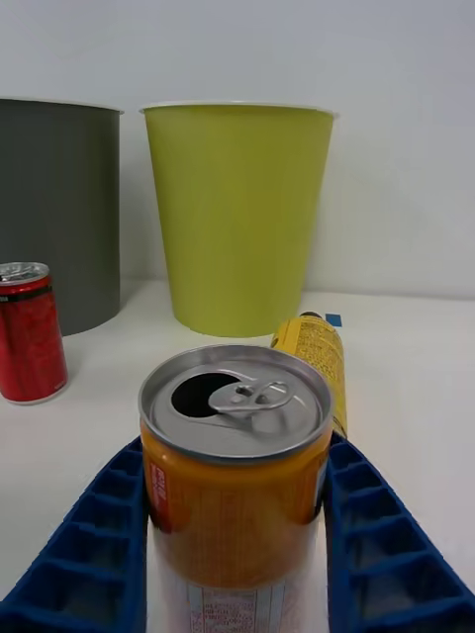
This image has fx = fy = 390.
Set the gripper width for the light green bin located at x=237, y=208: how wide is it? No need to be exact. 16 cm
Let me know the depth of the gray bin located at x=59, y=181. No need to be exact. 36 cm
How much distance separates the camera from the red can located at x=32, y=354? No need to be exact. 30 cm
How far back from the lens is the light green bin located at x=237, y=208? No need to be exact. 36 cm
